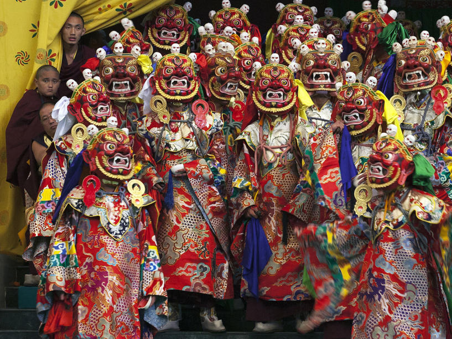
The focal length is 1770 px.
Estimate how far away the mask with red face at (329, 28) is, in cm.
1790.5
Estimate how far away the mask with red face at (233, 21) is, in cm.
1736.6
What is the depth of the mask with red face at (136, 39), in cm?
1637.4
